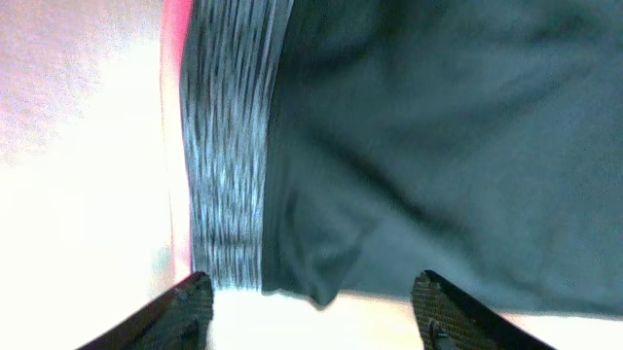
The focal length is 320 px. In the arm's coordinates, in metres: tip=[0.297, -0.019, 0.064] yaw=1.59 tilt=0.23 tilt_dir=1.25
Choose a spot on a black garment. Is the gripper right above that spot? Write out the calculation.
Black garment: at (444, 169)
Going straight down, the gripper lands at: (280, 166)
Offset right in the image ≈ 0.094 m
Offset up in the image ≈ -0.012 m
Image right, in the arm's axes = (cos(yaw), sin(yaw)) = (cos(1.59), sin(1.59)) = (-0.019, 1.000)
Image up, in the arm's axes = (-sin(yaw), cos(yaw)) = (-1.000, -0.019)
Move = offset right * image right + offset up * image up = 0.094 * (-0.019, 1.000) + (-0.012) * (-1.000, -0.019) = (0.010, 0.094) m
Goal = tip + move = (0.297, -0.019) + (0.010, 0.094) = (0.307, 0.075) m
Length of the move = sqrt(0.010^2 + 0.094^2) = 0.095 m
Lined up (within 0.02 m)? 0.095 >= 0.02, so no
